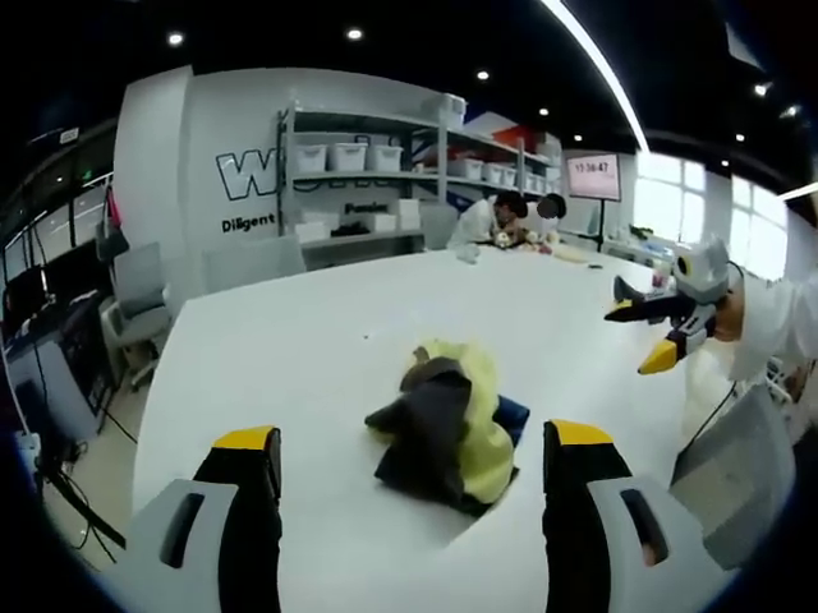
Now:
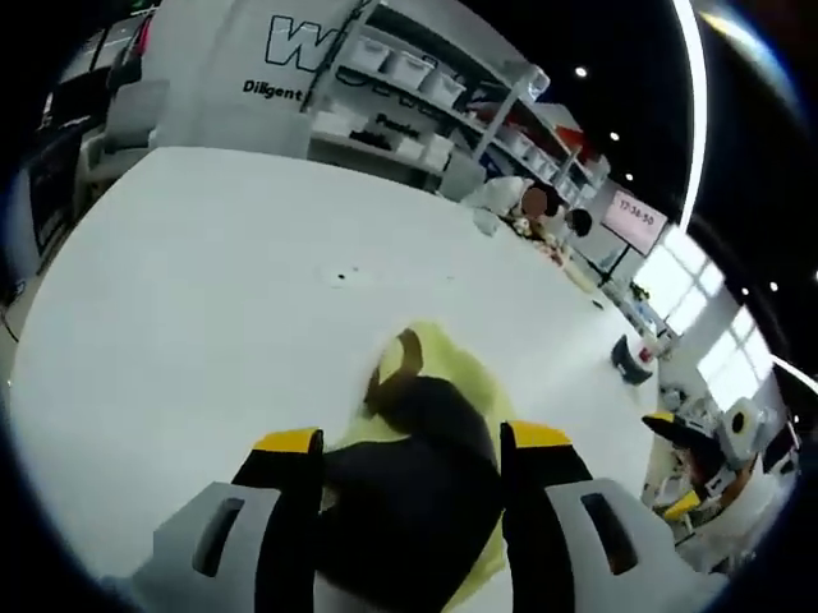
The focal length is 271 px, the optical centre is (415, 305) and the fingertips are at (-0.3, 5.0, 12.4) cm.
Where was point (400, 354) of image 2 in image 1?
[415, 361]
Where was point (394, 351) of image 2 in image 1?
[411, 362]
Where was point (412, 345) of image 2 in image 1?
[421, 353]
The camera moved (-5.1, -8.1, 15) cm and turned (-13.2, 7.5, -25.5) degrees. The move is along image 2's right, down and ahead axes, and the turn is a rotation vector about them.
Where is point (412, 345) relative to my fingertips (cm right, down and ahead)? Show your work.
Match in image 1: (421, 353)
Lens distortion: small
Corrected for the turn = (421, 353) rotated by (13.2, -7.5, 25.5) degrees = (379, 282)
Disparity in y = 282 - 345 = -63 px
Pixels from centre = 282 - 305 = -23 px
Depth = (focal length * move down - pixels from centre * move ahead) / disparity = (271 * (-8.1) - (-23) * 15) / (-63) = (-2195.1 - (-345)) / (-63) = -1850.1 / (-63) = 29.4 cm
Right of the camera = (x - centre x) * depth / focal length = (412 - 415) * 29.4 / 271 = -0.3 cm
Down from the camera = (y - centre y) * depth / focal length = (345 - 305) * 29.4 / 271 = 4.3 cm
From the fingertips = (right, down, depth) - fingertips = (-0.3, 4.3, 29.4) - (-0.3, 5.0, 12.4) = (0.0, -0.7, 17.0) cm
Between the fingers? no
